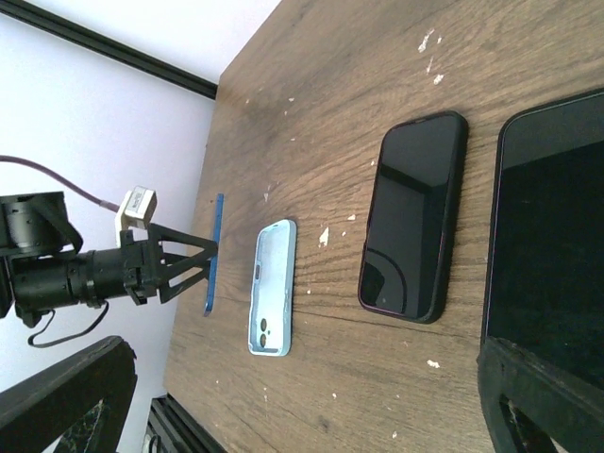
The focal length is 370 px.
Q1. If the phone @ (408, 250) were slid straight up to the top edge of the photo, would it still be in the right half?
A1. yes

Q2. With the gripper at the image centre, which of its sides is more likely to bump the phone, right or left?
A2. right

